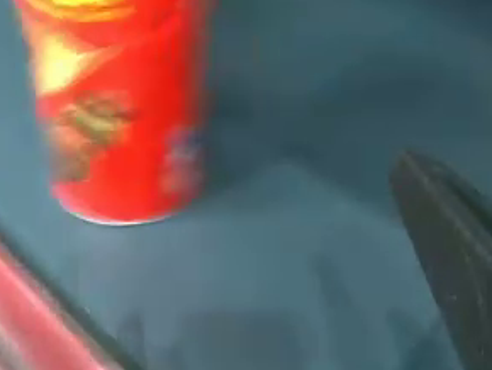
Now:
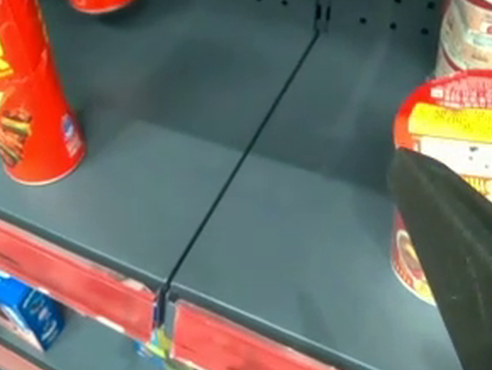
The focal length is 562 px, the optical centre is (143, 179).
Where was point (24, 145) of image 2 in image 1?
[97, 156]
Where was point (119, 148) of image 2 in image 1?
[248, 197]
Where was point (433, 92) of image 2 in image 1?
out of view
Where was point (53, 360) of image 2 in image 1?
out of view
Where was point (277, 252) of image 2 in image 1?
out of view
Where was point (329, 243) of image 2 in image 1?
out of view
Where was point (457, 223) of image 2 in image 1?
on the gripper
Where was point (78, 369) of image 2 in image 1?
out of view
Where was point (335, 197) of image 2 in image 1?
out of view
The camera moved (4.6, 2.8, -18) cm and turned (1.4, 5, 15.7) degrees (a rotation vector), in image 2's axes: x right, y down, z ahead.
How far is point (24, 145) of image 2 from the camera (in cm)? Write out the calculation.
In image 1: (97, 156)
Lens distortion: small
Without the rotation = (97, 156) rotated by (-1.4, -5, -15.7) degrees = (45, 190)
Shift in y = 190 − 145 = 45 px
Pixels from centre = 190 − 179 = 11 px
Depth = (focal length × move down − pixels from centre × move ahead) ÷ shift = (562 × 2.8 − 11 × (-18)) ÷ 45 = (1573.6 − (-198)) ÷ 45 = 1771.6 ÷ 45 = 39.4 cm
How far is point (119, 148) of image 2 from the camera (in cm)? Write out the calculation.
In image 1: (248, 197)
Lens distortion: small
Without the rotation = (248, 197) rotated by (-1.4, -5, -15.7) degrees = (201, 188)
Shift in x = 201 − 119 = 82 px
Pixels from centre = 201 − 143 = 58 px
Depth = (focal length × move right − pixels from centre × move ahead) ÷ shift = (562 × 4.6 − 58 × (-18)) ÷ 82 = (2585.2 − (-1044)) ÷ 82 = 3629.2 ÷ 82 = 44.3 cm
